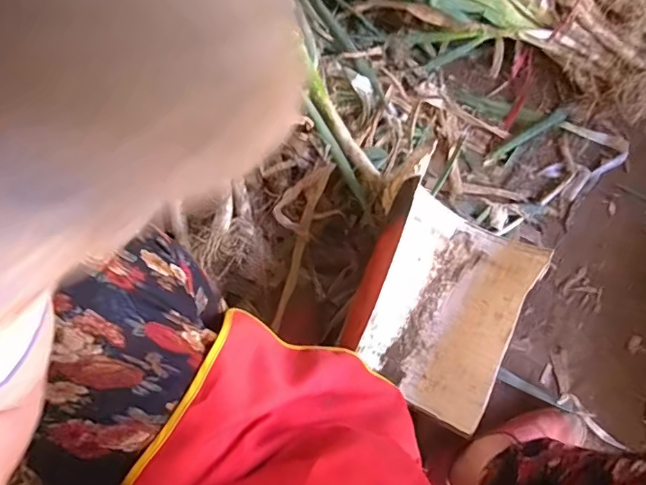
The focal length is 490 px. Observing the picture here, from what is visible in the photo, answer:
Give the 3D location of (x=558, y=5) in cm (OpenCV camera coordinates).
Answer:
(40.3, -40.6, 84.1)

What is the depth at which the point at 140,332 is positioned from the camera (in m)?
0.380

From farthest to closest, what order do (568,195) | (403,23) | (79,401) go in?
(403,23) > (568,195) > (79,401)

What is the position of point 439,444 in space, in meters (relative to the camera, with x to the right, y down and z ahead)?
(0.175, 0.304, 0.739)

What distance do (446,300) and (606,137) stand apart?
17.76 inches

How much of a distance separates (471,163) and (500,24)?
0.245 meters

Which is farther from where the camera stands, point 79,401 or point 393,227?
point 393,227

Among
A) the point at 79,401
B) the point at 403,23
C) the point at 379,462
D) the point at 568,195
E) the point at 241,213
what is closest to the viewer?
the point at 79,401

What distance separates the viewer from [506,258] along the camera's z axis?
82.9 centimetres

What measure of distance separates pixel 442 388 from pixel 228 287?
376mm

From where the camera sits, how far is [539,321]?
0.833m

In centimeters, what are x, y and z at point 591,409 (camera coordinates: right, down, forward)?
(42.5, 26.3, 77.7)

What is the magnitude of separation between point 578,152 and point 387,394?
2.059ft

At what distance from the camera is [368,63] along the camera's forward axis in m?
0.900

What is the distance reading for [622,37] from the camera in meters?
0.834

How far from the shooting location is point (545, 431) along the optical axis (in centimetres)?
72.9

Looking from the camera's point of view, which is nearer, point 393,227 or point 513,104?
point 393,227

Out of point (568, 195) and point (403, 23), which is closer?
point (568, 195)

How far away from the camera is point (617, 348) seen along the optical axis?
80.6cm

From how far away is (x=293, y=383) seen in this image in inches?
18.65

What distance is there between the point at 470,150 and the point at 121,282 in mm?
730

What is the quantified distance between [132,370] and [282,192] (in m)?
0.435

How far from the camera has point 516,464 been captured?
60.0cm
